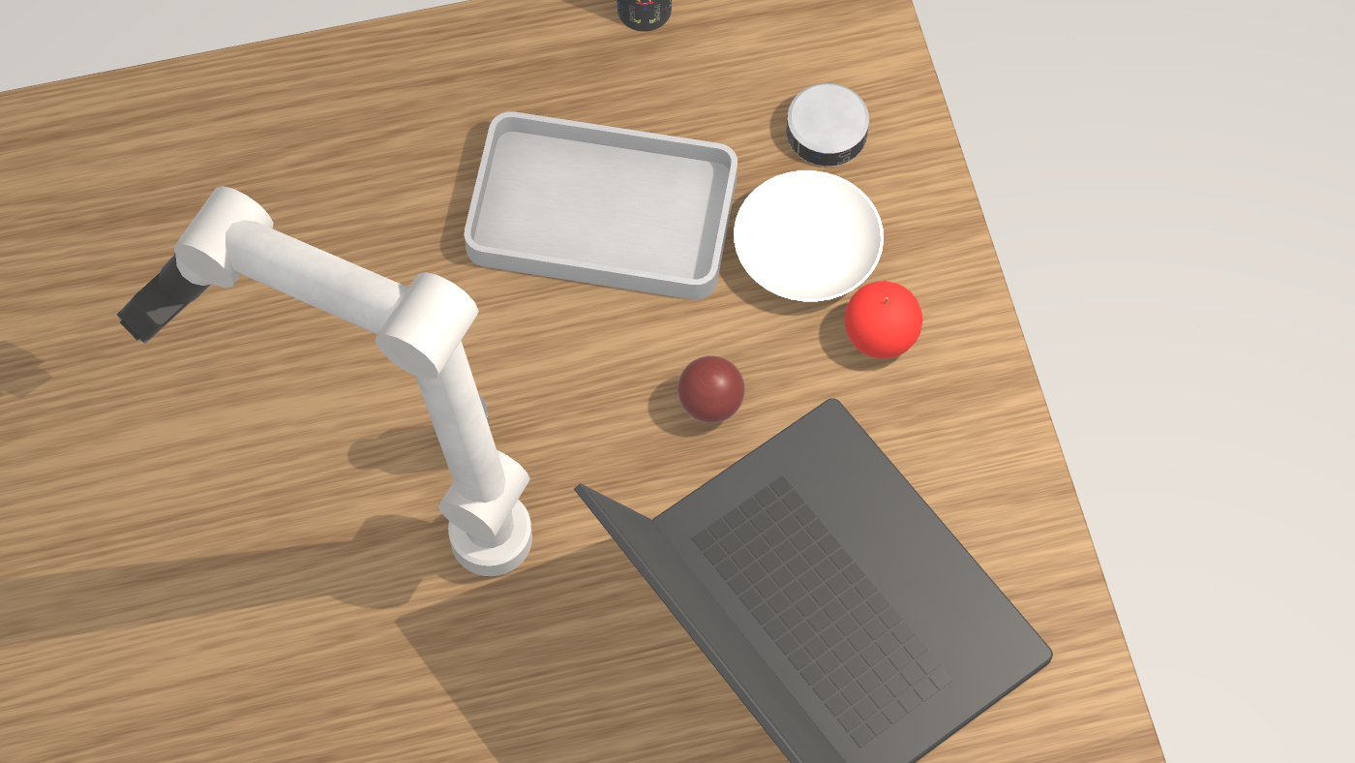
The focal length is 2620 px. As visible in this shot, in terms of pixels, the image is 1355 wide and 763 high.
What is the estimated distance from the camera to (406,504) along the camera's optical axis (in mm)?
2562

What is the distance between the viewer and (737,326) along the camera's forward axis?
2.649 m

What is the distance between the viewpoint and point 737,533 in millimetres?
2537

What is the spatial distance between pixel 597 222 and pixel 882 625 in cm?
52.4

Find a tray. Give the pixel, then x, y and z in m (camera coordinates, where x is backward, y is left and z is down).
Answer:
(601, 205), at (-2.707, 0.079, -0.182)

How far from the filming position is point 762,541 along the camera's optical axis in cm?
253.3

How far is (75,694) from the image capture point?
8.118ft

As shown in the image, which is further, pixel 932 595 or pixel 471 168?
pixel 471 168

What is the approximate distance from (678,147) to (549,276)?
194 millimetres

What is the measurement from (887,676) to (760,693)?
0.660ft

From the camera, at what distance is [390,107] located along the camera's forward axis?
2.761 m

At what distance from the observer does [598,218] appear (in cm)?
270.0

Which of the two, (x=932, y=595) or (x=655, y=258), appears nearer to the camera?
(x=932, y=595)

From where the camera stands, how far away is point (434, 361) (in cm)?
214.1

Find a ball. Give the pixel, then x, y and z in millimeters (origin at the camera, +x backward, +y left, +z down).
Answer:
[710,389], at (-2548, -33, 8)

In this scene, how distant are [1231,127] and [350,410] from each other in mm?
1749

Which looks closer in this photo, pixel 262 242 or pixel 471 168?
pixel 262 242

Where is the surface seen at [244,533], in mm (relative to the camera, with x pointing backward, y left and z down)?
(-2548, 422, 147)

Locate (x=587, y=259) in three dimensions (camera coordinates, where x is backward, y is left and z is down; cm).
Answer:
(-267.9, 9.2, -12.5)
